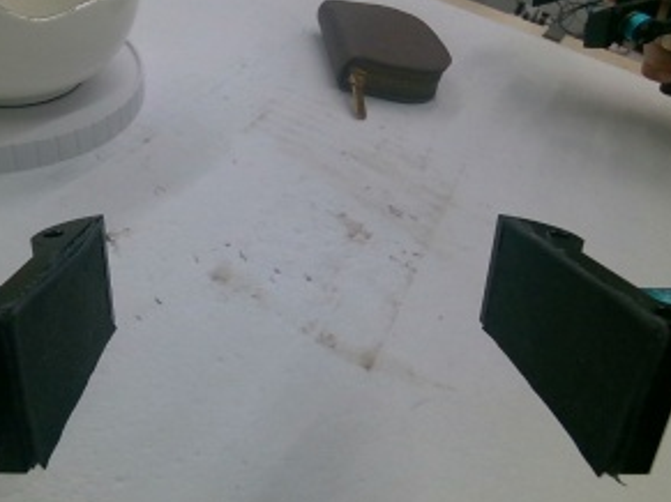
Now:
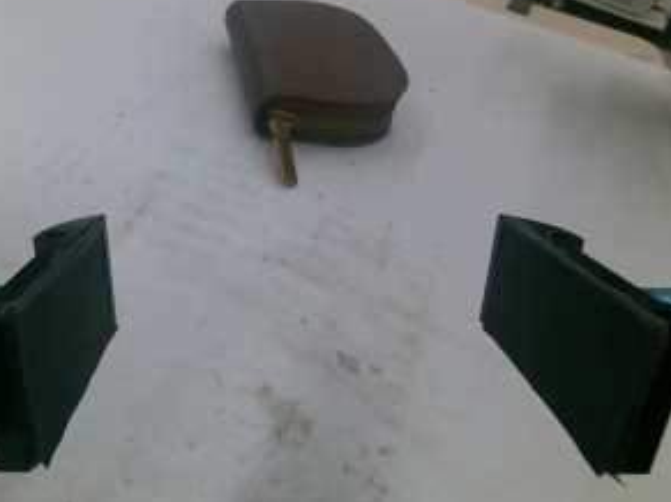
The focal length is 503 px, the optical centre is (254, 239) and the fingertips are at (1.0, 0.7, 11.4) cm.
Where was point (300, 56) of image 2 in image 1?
[373, 36]
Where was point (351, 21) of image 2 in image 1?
[411, 20]
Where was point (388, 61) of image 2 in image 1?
[437, 46]
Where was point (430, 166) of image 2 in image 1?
[462, 122]
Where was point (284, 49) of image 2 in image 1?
[362, 31]
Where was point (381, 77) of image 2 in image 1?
[431, 55]
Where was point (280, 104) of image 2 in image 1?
[358, 64]
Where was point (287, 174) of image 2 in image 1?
[360, 111]
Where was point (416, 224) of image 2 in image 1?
[448, 152]
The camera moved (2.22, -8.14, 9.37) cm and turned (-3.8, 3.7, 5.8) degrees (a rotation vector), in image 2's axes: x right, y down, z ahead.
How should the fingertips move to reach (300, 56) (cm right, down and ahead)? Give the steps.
Match in image 1: (373, 36)
Lens distortion: small
Corrected for the turn = (373, 36) rotated by (3.8, -3.7, -5.8) degrees = (319, -11)
Parallax in y = -11 - 56 = -67 px
Pixels from centre = -11 - 239 = -250 px
Depth = (focal length * move down - pixels from centre * move ahead) / parallax = (503 * (-8.14) - (-250) * 9.37) / (-67) = (-4094.42 - (-2342.5)) / (-67) = -1751.92 / (-67) = 26.1 cm
Right of the camera = (x - centre x) * depth / focal length = (300 - 254) * 26.1 / 503 = 2.4 cm
Down from the camera = (y - centre y) * depth / focal length = (56 - 239) * 26.1 / 503 = -9.5 cm
From the fingertips = (right, down, depth) - fingertips = (2.4, -9.5, 26.1) - (1.0, 0.7, 11.4) = (1.4, -10.2, 14.7) cm
Is that point where the fingertips would close? no
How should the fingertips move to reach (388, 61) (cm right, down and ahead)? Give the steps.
Match in image 1: (437, 46)
Lens distortion: small
Corrected for the turn = (437, 46) rotated by (3.8, -3.7, -5.8) degrees = (384, -5)
Parallax in y = -5 - 61 = -66 px
Pixels from centre = -5 - 239 = -244 px
Depth = (focal length * move down - pixels from centre * move ahead) / parallax = (503 * (-8.14) - (-244) * 9.37) / (-66) = (-4094.42 - (-2286.28)) / (-66) = -1808.14 / (-66) = 27.4 cm
Right of the camera = (x - centre x) * depth / focal length = (388 - 254) * 27.4 / 503 = 7.3 cm
Down from the camera = (y - centre y) * depth / focal length = (61 - 239) * 27.4 / 503 = -9.7 cm
From the fingertips = (right, down, depth) - fingertips = (7.3, -9.7, 27.4) - (1.0, 0.7, 11.4) = (6.3, -10.4, 16.0) cm
Is that point where the fingertips would close? no
